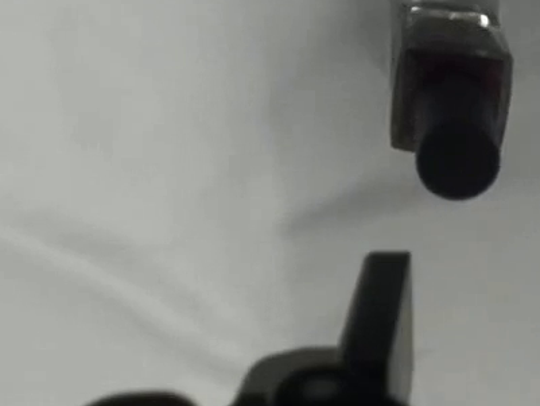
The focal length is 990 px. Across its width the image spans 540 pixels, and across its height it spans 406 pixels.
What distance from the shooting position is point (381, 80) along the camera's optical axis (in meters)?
0.271

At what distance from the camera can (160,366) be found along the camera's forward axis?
1.037 ft

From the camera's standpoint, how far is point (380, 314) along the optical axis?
135 millimetres

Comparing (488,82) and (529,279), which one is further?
(529,279)

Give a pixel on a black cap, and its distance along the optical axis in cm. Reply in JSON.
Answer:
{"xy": [459, 158], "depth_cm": 19.7}

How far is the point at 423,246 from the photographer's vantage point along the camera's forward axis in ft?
0.952

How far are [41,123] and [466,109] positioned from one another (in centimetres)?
13.3

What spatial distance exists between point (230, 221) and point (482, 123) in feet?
0.358

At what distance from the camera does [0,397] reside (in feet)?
1.070

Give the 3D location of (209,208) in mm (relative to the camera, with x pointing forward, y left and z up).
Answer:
(293, 16, -1)

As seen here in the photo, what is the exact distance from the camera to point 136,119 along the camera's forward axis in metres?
0.285

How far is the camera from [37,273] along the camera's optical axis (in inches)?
12.09

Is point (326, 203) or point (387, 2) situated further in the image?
point (326, 203)

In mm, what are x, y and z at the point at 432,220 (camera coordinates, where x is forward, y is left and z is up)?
(286, -47, -5)

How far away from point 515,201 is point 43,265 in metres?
0.136

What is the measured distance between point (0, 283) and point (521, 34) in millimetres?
165

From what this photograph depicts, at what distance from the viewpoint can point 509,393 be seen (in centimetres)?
30.7
